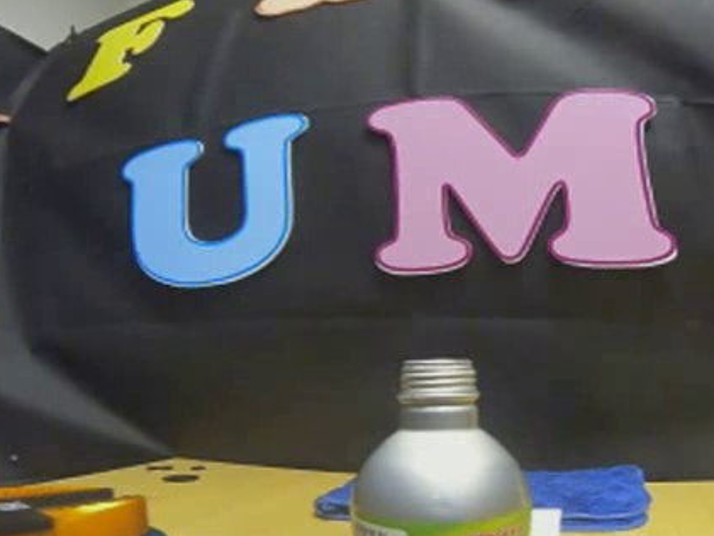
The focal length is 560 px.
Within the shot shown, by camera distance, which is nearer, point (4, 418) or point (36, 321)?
point (4, 418)

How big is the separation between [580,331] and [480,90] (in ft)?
1.235

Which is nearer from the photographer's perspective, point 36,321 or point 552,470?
point 552,470

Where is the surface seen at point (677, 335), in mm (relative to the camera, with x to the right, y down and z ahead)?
(380, 75, 558)

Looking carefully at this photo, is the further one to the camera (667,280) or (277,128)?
(277,128)

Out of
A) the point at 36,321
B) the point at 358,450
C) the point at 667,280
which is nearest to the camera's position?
the point at 667,280

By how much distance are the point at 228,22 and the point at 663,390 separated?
0.908 meters

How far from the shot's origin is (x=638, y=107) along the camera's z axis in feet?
1.922

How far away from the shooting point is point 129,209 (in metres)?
0.816

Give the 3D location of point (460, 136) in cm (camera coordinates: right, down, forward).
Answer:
(12.4, -19.6, 66.9)

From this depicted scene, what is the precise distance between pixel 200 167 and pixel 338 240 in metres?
0.256

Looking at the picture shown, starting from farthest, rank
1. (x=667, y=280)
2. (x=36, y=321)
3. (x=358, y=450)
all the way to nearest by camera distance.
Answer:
(x=36, y=321) → (x=358, y=450) → (x=667, y=280)

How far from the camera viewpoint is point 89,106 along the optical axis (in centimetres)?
89.7

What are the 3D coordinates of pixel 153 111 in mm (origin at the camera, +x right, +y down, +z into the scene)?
(-342, -312, 829)

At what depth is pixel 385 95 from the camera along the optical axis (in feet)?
2.346

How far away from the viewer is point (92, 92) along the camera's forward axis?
0.900 metres

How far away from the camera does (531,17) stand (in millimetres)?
655

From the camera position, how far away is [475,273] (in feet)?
2.150

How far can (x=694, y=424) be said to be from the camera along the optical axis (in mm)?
542

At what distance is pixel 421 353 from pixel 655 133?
439 mm

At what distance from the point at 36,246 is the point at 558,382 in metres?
0.937

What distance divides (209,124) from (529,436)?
2.252ft

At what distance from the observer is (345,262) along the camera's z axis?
718 millimetres
